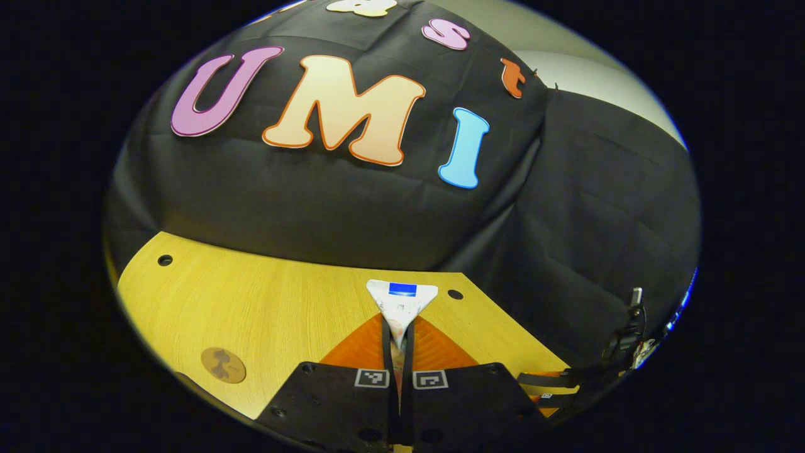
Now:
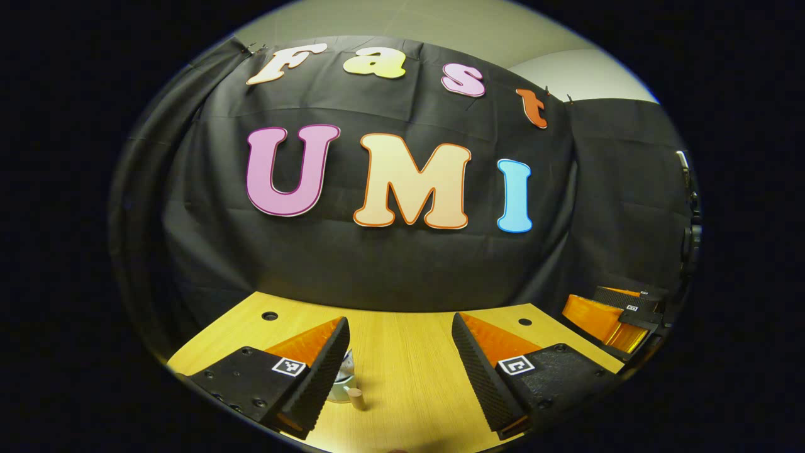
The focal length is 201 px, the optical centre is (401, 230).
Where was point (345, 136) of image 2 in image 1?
[287, 56]
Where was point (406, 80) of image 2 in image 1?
[383, 20]
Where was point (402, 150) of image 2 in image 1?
[345, 72]
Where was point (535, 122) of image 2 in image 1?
[510, 90]
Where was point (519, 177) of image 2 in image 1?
[475, 130]
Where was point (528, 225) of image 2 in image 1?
[473, 182]
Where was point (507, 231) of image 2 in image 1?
[447, 181]
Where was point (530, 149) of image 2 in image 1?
[495, 109]
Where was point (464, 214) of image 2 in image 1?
[400, 151]
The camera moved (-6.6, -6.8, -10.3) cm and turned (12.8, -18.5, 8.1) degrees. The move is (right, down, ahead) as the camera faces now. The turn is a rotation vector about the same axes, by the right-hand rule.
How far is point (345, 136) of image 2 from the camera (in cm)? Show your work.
Match in image 1: (287, 56)
Lens distortion: too large to triangulate
Depth ~ 50.3 cm
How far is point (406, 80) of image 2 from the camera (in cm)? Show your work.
Match in image 1: (383, 20)
Lens distortion: too large to triangulate
Depth ~ 52.3 cm
